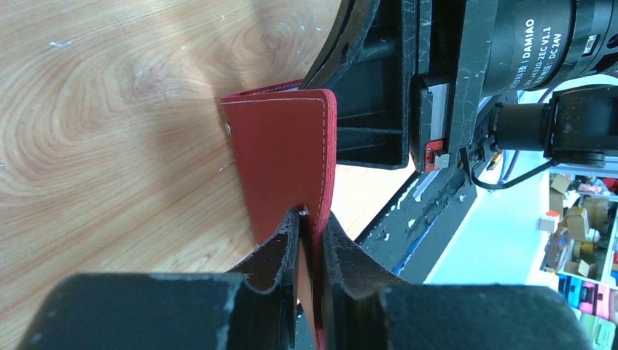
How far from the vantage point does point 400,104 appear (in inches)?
5.38

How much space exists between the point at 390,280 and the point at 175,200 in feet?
0.410

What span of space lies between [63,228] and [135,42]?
86mm

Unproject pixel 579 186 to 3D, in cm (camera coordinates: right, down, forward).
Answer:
(351.3, 11.0, 412.9)

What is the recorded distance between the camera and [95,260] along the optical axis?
0.457ft

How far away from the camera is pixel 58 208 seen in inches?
5.05

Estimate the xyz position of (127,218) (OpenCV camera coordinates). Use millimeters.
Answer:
(-88, 19, 147)

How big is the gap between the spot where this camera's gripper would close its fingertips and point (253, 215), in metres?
0.044

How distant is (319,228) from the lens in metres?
0.112

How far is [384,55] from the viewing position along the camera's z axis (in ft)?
0.414

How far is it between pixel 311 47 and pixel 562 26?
0.452 ft

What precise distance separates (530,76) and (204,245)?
17.3 cm

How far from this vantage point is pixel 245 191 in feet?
0.585

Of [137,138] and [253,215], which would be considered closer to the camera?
[137,138]

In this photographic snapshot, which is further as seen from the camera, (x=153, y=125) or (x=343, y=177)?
(x=343, y=177)

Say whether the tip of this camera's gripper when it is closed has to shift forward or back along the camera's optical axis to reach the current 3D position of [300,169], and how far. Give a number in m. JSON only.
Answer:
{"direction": "back", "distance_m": 0.027}

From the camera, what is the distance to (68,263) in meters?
0.133

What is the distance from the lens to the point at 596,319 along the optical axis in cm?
314.6

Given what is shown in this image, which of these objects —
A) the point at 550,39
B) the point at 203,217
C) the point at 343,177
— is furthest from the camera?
the point at 343,177

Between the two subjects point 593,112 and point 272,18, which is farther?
point 593,112

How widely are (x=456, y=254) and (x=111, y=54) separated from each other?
423 mm

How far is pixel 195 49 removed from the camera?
6.24 inches

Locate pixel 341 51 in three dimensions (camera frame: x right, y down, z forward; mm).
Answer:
(11, -52, 130)

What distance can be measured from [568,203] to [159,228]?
195.99 inches

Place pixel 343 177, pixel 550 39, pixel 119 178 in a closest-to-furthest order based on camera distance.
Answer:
pixel 550 39
pixel 119 178
pixel 343 177

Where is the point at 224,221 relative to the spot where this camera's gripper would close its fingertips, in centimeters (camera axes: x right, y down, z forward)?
(-5.1, 0.7, 3.2)

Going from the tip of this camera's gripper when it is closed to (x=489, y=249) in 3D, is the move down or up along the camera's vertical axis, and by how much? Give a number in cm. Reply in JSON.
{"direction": "down", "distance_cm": 9.9}
